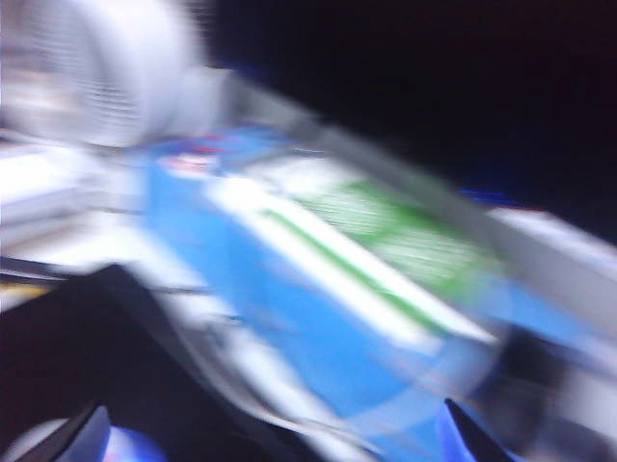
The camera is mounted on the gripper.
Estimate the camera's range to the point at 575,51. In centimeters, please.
28.1
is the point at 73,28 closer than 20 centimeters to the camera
No
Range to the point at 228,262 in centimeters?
44.4
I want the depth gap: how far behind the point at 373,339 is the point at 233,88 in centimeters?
22.6
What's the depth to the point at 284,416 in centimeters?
38.2
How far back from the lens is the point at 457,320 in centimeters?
36.1
